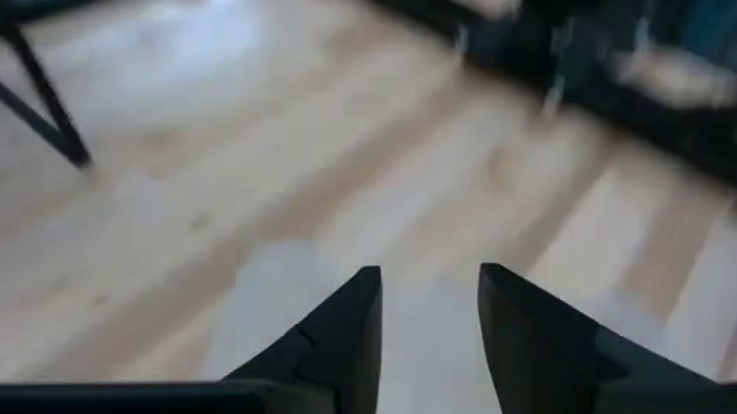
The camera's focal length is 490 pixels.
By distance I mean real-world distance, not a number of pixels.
Can you measure point 499,143 to point 500,210? Answer in a sentence.
As the crow flies, point 499,143 to point 500,210 is 8.4 cm.

What is the distance between the camera and point 44,261? Answer in a sentence.
The scene depth at point 44,261 is 31.2 cm.

What's the range from the camera to point 500,210? Answer in a sentence.
The distance from the camera to point 500,210 comes out to 38.3 cm.

closest to cam between point 635,30 and point 553,369? Answer in a sentence.
For point 635,30 versus point 553,369, closer to the camera is point 553,369.

